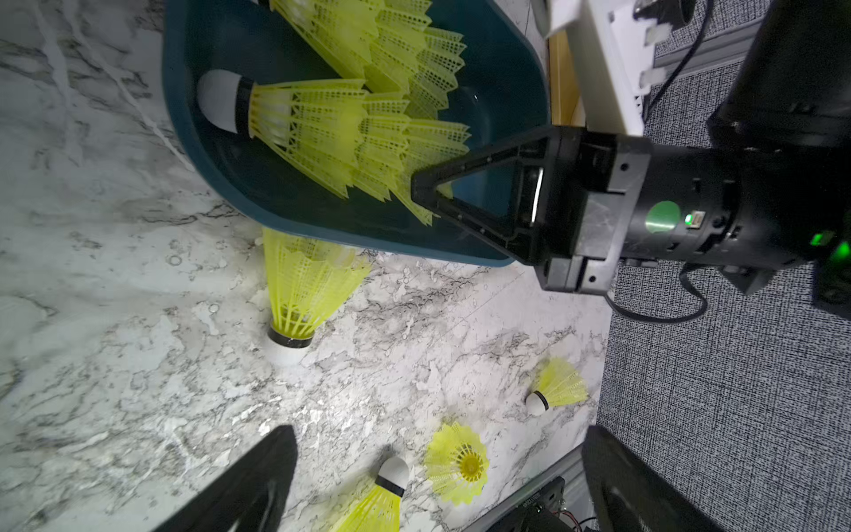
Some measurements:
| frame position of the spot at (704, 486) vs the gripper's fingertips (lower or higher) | lower |
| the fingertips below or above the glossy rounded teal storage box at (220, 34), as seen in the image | below |
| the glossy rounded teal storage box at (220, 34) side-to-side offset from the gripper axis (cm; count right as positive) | -11.2 |
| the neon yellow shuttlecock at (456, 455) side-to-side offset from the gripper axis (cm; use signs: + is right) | +2.4 |
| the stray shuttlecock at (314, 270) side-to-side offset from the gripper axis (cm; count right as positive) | -6.2 |
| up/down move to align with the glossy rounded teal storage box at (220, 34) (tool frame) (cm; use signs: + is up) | +12.2 |
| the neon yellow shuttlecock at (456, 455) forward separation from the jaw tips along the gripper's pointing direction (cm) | 13.4 |
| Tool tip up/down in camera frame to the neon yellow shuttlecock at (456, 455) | down |
